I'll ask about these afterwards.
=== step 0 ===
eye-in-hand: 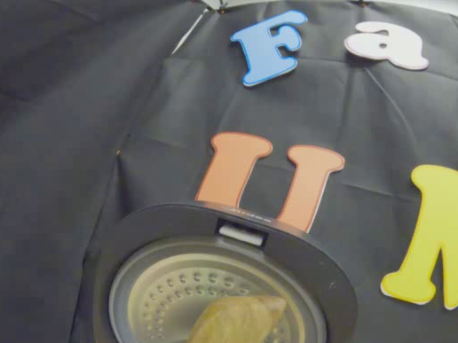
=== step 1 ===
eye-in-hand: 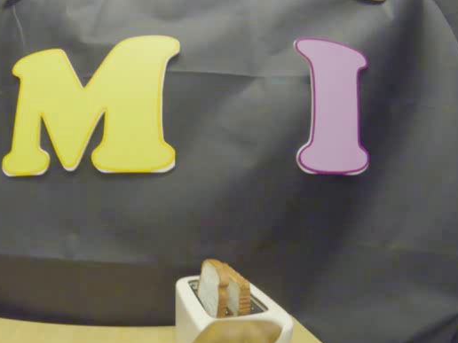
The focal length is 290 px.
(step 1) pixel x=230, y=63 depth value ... 52.6 cm.
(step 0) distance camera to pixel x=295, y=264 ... 13.3 cm.
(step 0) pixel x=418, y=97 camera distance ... 59.4 cm.
